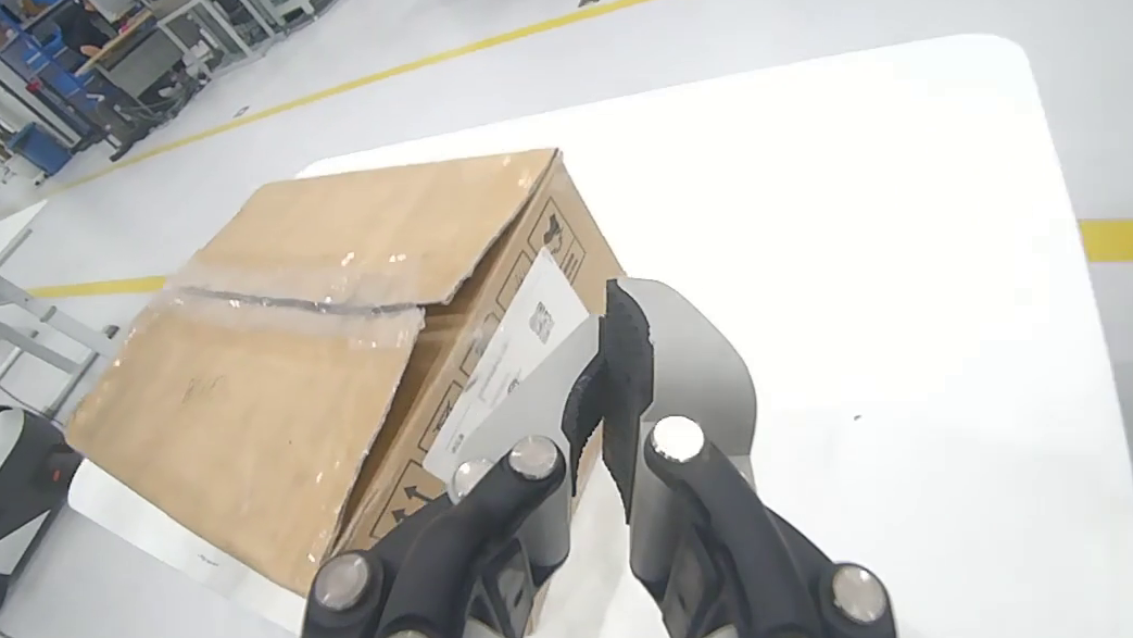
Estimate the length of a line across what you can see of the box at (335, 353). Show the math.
Physical span ≈ 25.3 cm
Edges: (185, 525), (509, 154)
Span in pixels = √((509 − 185)² + (525 − 154)²) = 493 px
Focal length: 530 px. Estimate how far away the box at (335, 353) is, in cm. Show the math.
Distance = focal length × physical span / span in pixels = 530 × 25.3 / 493 = 27.2 cm
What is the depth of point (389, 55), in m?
2.924
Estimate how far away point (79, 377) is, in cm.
209.0
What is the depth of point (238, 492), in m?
0.239
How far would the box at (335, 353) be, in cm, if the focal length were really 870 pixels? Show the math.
Distance = focal length × physical span / span in pixels = 870 × 25.3 / 493 = 44.6 cm
